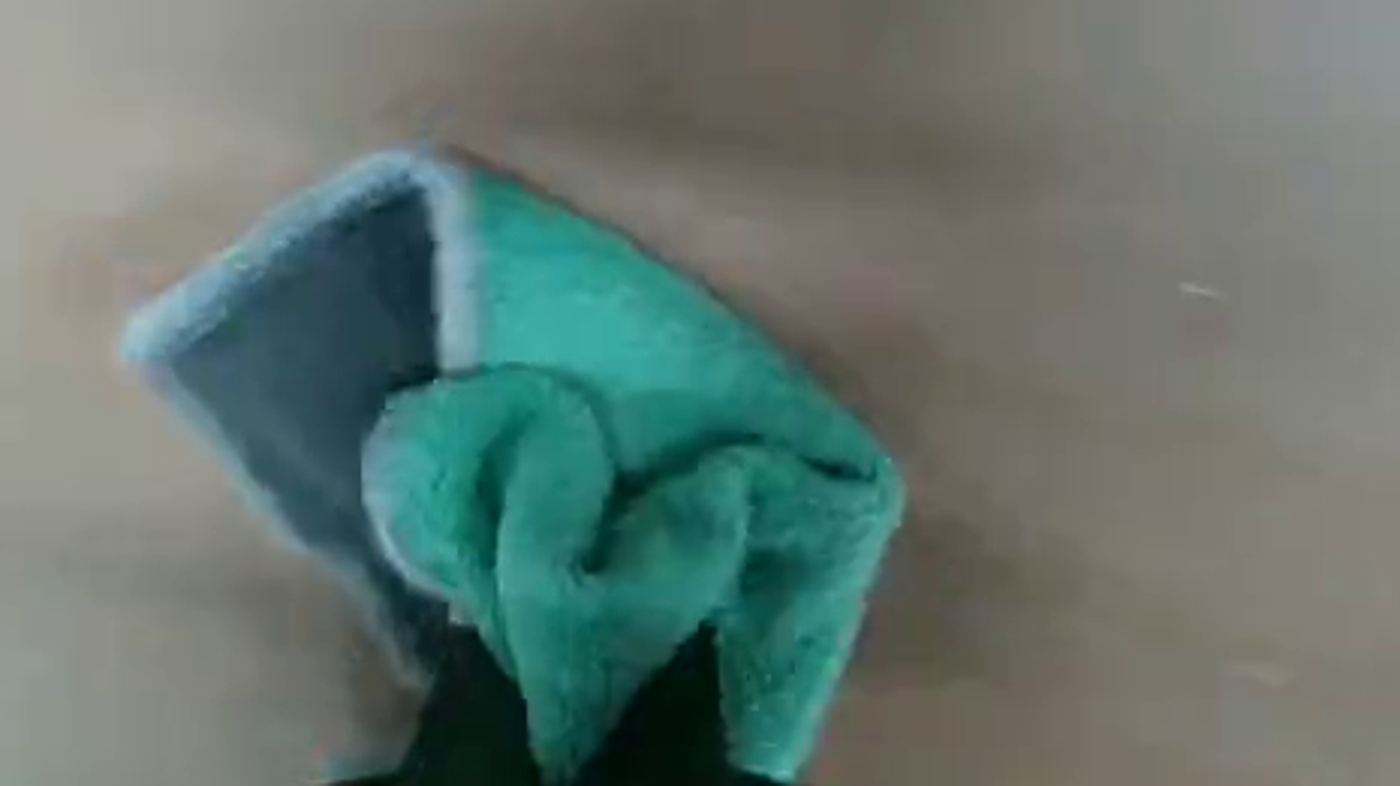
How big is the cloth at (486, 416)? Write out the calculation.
Real span ≈ 10.2 cm
Edges: (260, 223), (825, 707)
Apparent span = √((825 - 260)² + (707 - 223)²) = 744 px
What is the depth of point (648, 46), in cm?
14.8
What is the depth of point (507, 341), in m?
0.144
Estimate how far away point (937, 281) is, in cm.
15.4
